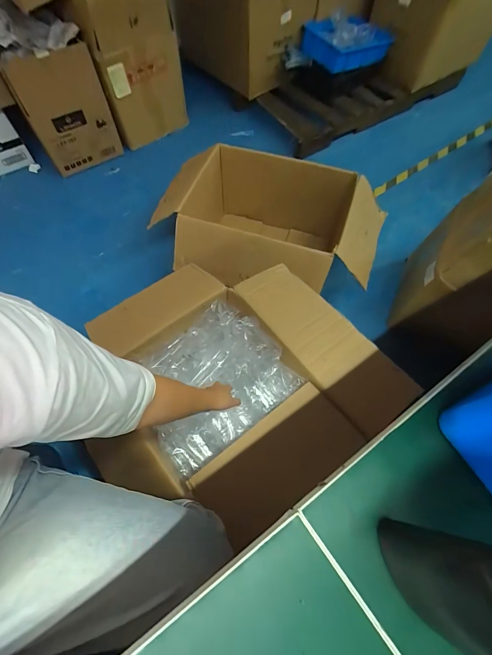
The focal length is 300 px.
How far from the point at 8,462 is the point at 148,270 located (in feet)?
3.47

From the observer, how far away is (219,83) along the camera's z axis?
1.76m

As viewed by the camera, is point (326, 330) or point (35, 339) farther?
point (326, 330)

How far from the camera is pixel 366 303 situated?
4.048 feet

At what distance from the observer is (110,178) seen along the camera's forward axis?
4.882 ft

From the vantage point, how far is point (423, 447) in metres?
0.21

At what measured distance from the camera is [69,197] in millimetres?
1505

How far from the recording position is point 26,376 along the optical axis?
205 mm

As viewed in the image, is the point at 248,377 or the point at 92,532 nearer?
the point at 92,532

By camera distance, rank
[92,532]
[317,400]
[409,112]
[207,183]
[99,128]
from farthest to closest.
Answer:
[409,112] → [99,128] → [207,183] → [317,400] → [92,532]

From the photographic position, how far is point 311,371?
2.298 ft

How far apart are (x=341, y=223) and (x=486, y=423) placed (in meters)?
1.17

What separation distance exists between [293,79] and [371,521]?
79.00 inches

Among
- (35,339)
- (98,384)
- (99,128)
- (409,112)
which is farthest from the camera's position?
(409,112)

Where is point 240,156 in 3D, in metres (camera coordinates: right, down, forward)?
(-0.022, -0.596, 1.074)

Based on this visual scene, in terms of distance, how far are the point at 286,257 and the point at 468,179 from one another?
129.2 centimetres

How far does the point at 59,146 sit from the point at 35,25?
0.40 metres

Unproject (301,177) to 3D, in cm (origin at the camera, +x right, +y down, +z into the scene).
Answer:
(19.2, -52.8, 109.1)

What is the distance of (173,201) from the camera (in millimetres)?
1213

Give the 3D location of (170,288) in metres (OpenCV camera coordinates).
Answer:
(-0.216, -0.108, 0.837)

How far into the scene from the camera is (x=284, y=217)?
1281 millimetres

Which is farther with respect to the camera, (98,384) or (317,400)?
(317,400)

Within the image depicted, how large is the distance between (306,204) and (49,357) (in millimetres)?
1152
